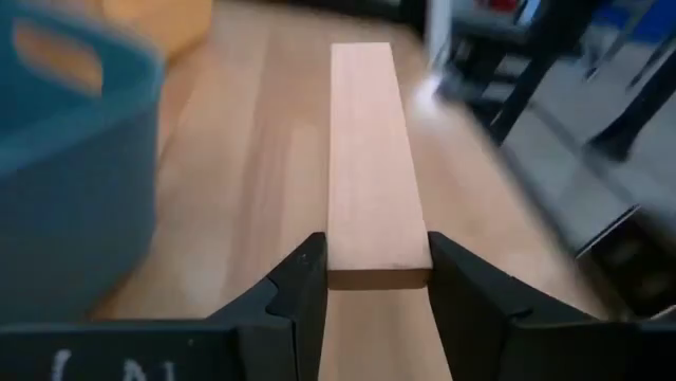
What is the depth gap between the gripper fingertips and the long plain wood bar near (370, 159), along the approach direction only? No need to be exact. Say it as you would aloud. three centimetres
